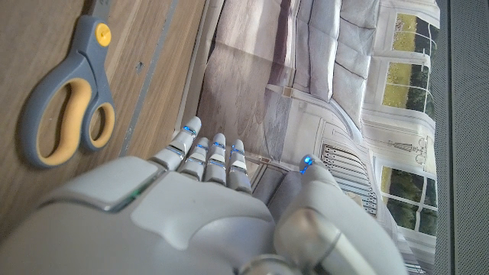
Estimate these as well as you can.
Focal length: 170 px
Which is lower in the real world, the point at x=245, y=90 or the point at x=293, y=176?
the point at x=245, y=90
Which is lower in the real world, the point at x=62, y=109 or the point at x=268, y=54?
the point at x=62, y=109
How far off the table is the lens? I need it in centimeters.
13.2 cm
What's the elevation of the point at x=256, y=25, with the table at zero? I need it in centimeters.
14.9 cm
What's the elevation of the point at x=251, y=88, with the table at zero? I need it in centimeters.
17.4 cm
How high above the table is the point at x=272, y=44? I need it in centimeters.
20.4 cm
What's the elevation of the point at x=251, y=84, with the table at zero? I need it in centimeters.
17.2 cm
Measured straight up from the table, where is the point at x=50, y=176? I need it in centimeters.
0.0 cm
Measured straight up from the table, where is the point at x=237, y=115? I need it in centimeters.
15.7 cm
